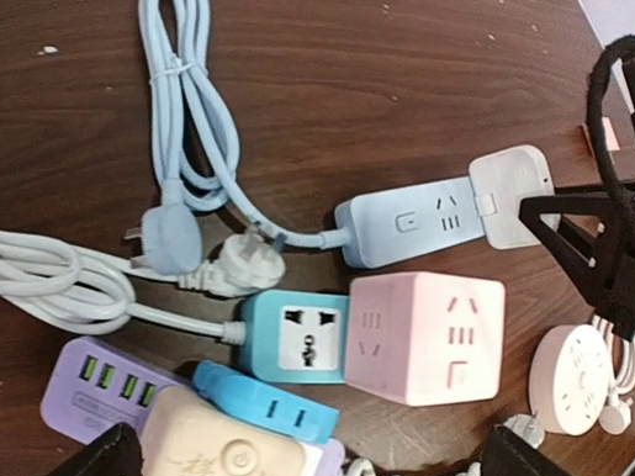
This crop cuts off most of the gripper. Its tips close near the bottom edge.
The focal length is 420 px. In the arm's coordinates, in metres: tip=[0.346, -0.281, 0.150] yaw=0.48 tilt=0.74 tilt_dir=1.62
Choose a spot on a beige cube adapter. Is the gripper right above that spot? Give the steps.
Beige cube adapter: pixel (215, 474)
Where the gripper would land: (256, 414)
Error right in the image ≈ -0.017 m
Error up in the image ≈ -0.022 m
Image right, in the arm's axes = (cos(yaw), sin(yaw)) = (cos(0.48), sin(0.48)) = (0.887, 0.462)
Image up, in the arm's axes = (-sin(yaw), cos(yaw)) = (-0.462, 0.887)
Move = error right × image right + error up × image up = -0.017 × (0.887, 0.462) + (-0.022) × (-0.462, 0.887) = (-0.005, -0.027) m
Goal = tip + move = (0.346, -0.281) + (-0.005, -0.027) = (0.341, -0.308) m
Length of the move = √((-0.005)² + (-0.027)²) = 0.027 m
Lined up (within 0.02 m)? 0.027 ≥ 0.02, so no
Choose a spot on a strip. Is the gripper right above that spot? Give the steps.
Strip: pixel (407, 221)
Where the gripper would land: (256, 414)
Error right in the image ≈ 0.108 m
Error up in the image ≈ 0.102 m
Image right, in the arm's axes = (cos(yaw), sin(yaw)) = (cos(0.48), sin(0.48)) = (0.887, 0.462)
Image up, in the arm's axes = (-sin(yaw), cos(yaw)) = (-0.462, 0.887)
Move = error right × image right + error up × image up = 0.108 × (0.887, 0.462) + 0.102 × (-0.462, 0.887) = (0.049, 0.140) m
Goal = tip + move = (0.346, -0.281) + (0.049, 0.140) = (0.395, -0.141) m
Length of the move = √(0.049² + 0.140²) = 0.148 m
Lined up (within 0.02 m)? 0.148 ≥ 0.02, so no
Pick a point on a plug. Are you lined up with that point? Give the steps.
Plug: pixel (506, 196)
Where the gripper would land: (256, 414)
Error right in the image ≈ 0.168 m
Error up in the image ≈ 0.118 m
Image right, in the arm's axes = (cos(yaw), sin(yaw)) = (cos(0.48), sin(0.48)) = (0.887, 0.462)
Image up, in the arm's axes = (-sin(yaw), cos(yaw)) = (-0.462, 0.887)
Move = error right × image right + error up × image up = 0.168 × (0.887, 0.462) + 0.118 × (-0.462, 0.887) = (0.095, 0.182) m
Goal = tip + move = (0.346, -0.281) + (0.095, 0.182) = (0.441, -0.099) m
Length of the move = √(0.095² + 0.182²) = 0.205 m
Lined up (within 0.02 m)? 0.205 ≥ 0.02, so no
